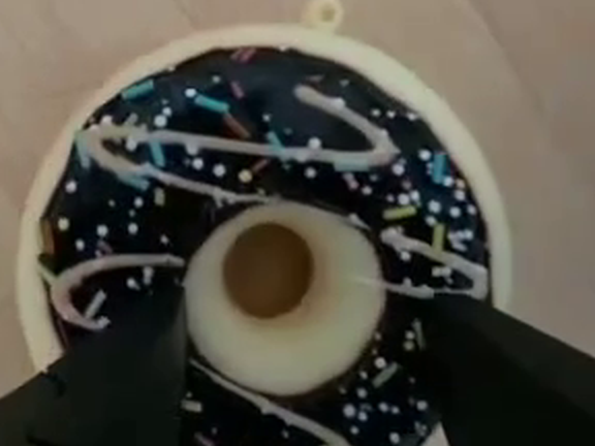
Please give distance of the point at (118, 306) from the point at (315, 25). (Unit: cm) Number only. 6.6
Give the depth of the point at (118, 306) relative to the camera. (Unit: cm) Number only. 10.2
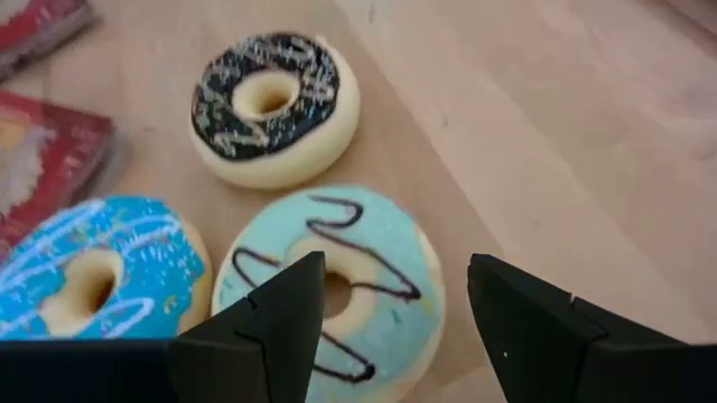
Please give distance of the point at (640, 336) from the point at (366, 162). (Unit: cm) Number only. 12.9
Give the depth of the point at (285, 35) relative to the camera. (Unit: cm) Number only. 17.7
